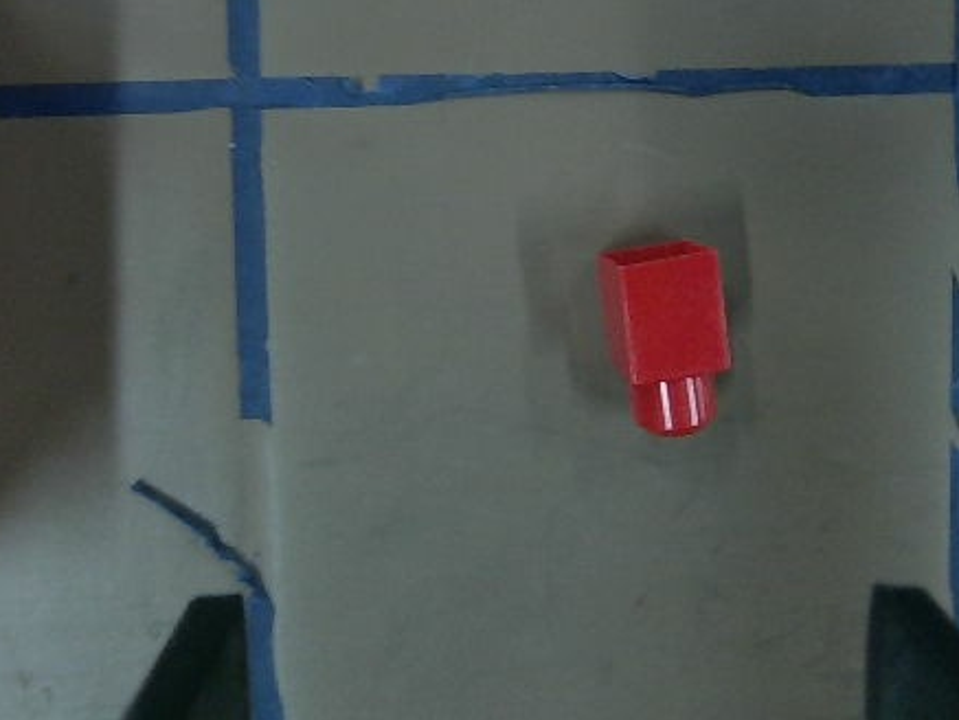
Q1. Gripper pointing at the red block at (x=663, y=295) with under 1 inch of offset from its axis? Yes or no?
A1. No.

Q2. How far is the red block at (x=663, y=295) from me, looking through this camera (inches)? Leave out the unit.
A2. 11.9

